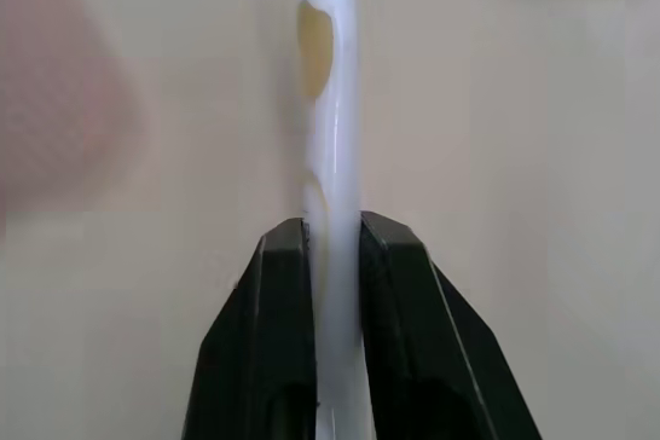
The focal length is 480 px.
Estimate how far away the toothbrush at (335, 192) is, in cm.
9.1
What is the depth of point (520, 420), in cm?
5.7
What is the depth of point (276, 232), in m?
0.078
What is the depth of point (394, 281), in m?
0.068
